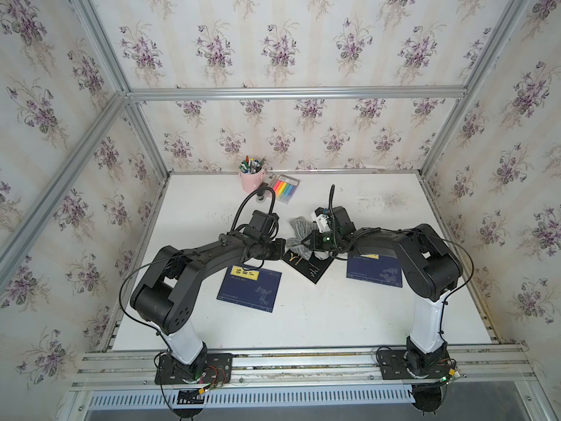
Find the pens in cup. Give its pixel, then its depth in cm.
(250, 165), 112.7 cm
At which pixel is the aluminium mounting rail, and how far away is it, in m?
(476, 367), 0.758 m
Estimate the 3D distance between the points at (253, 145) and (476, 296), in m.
0.994
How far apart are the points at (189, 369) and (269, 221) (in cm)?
39.6
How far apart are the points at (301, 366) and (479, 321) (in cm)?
56.2
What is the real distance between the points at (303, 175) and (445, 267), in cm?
79.0
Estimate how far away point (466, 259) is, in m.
1.022
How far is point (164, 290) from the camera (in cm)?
48.2
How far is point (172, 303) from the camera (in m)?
0.465
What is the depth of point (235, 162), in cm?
124.1
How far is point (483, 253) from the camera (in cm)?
93.7
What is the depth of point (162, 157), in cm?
120.3
